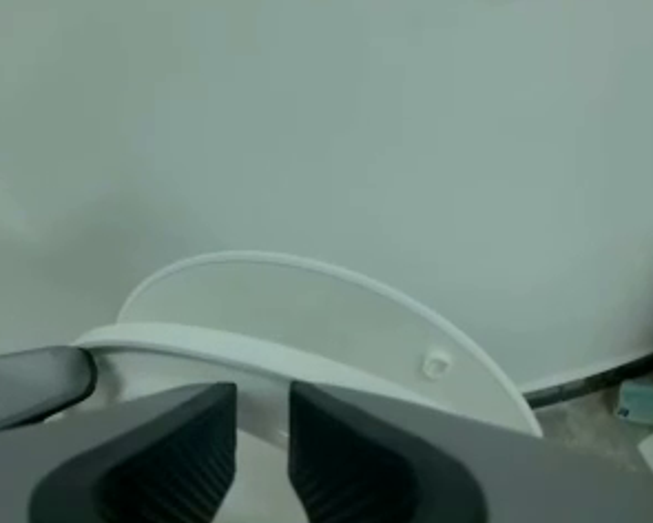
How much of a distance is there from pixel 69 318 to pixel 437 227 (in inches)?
31.96

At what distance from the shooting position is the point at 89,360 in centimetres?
12.8

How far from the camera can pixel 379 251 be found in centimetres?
53.3

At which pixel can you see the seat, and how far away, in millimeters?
(317, 302), 180 millimeters

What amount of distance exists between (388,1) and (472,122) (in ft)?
0.594

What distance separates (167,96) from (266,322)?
38.7 centimetres

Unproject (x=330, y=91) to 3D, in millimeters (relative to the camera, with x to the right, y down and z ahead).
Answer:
(11, -211, 388)

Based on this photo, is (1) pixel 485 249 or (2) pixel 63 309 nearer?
(1) pixel 485 249

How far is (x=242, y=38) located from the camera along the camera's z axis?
35.1cm

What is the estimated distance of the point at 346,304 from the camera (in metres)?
0.176

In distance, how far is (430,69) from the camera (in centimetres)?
36.2

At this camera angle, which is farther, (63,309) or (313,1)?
(63,309)

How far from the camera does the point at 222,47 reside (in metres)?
0.357

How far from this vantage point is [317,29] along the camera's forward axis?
1.121 feet

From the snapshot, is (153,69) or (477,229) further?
(477,229)

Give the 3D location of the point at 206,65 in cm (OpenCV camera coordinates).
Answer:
(-15.1, -25.8, 37.3)

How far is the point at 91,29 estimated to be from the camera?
1.101 ft

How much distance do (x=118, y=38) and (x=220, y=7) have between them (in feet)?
0.540
